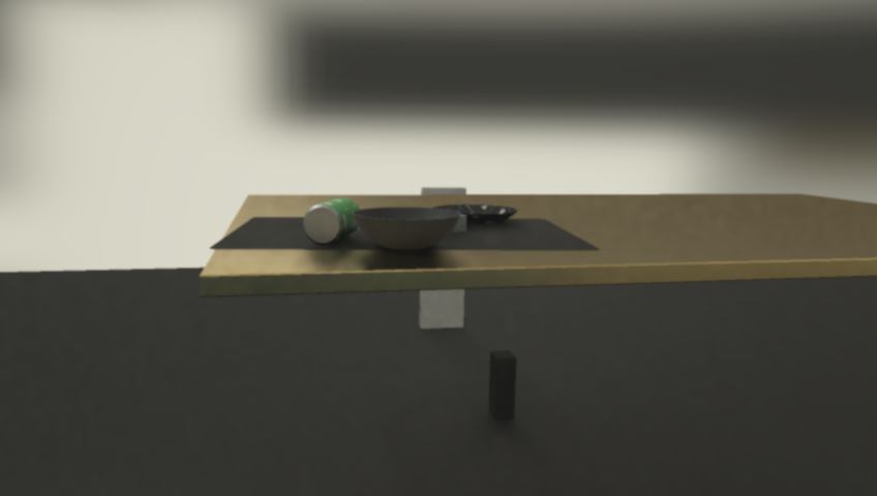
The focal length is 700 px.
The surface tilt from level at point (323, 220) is 90°.
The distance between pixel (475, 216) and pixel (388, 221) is 15 in.
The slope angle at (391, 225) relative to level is 64°.
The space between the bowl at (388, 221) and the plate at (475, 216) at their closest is 8 in.
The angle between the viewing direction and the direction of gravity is 80°.
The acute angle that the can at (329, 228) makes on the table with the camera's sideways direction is 81°.
